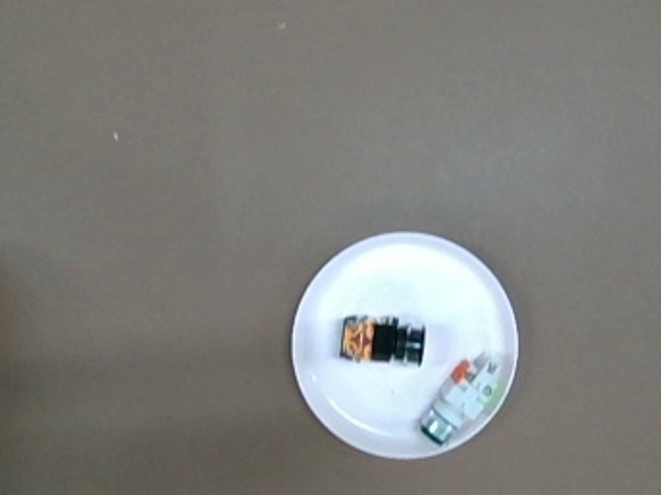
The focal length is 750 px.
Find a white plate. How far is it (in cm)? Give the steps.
Pixel: (419, 278)
Edge pixels: (293, 345), (517, 345)
Size in pixels = 517 - 293 = 224 px
Real size ≈ 18.4 cm
Depth = focal length * real size / size in pixels = 750 * 18.4 / 224 = 61.6 cm
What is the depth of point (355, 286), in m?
0.622
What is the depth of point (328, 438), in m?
0.627
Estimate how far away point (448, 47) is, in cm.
62.4
